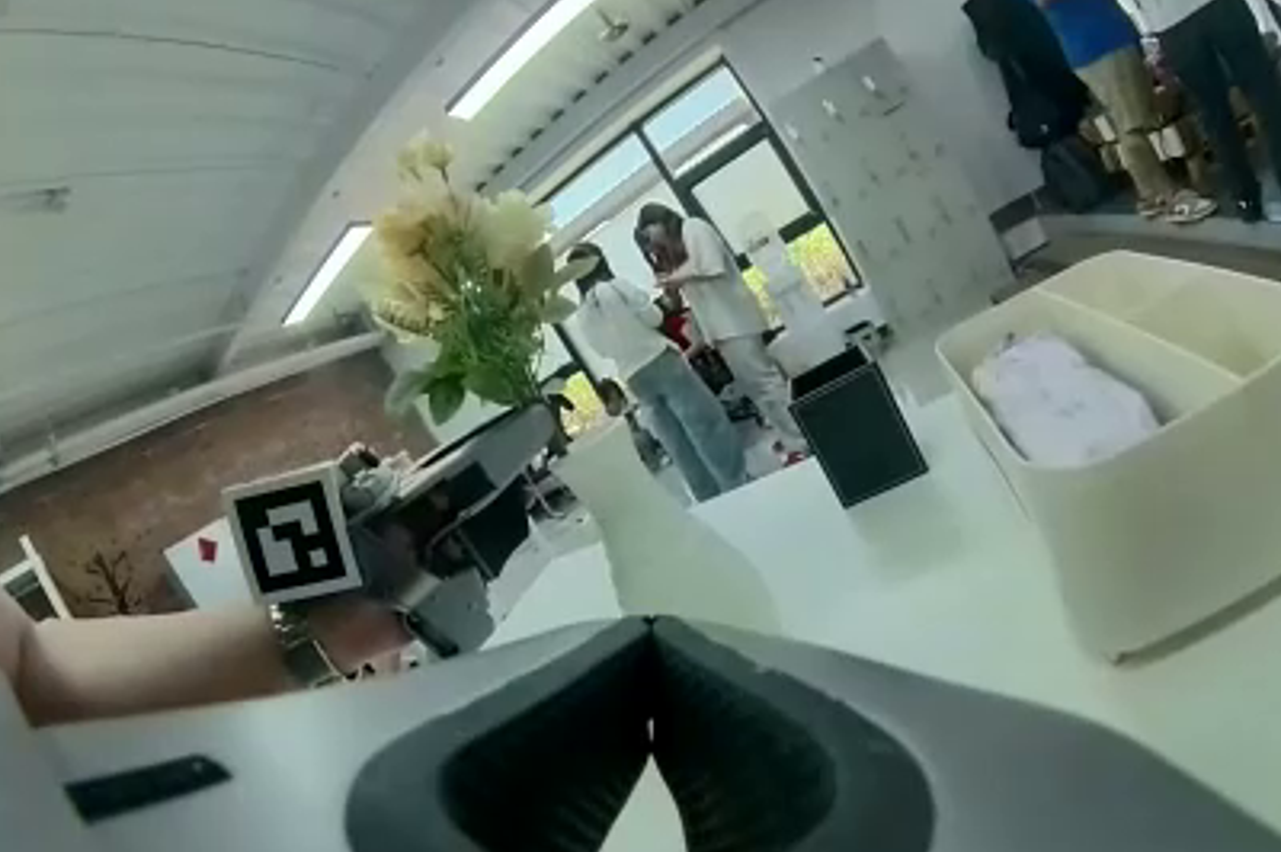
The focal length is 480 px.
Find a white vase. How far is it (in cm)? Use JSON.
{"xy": [654, 539], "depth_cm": 29.7}
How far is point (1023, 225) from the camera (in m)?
2.634
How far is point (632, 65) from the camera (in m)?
3.279
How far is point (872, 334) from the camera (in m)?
3.083
